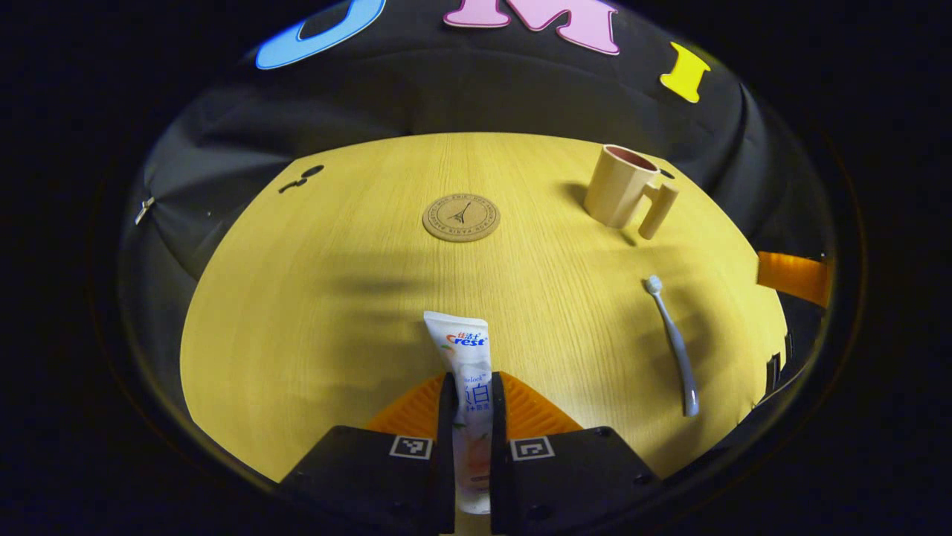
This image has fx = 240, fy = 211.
Depth estimate for the round cork coaster at (461,217), please. Round it.
Looks like 27 centimetres.
Would you mind estimating how wide the round cork coaster at (461,217) is? Round it.
9 centimetres wide.
What's the depth to the toothbrush at (652,284)? Round it.
Roughly 21 centimetres.
Between the round cork coaster at (461,217) and the white toothpaste tube at (461,333), how far is it? Round it.
Straight line: 18 centimetres.
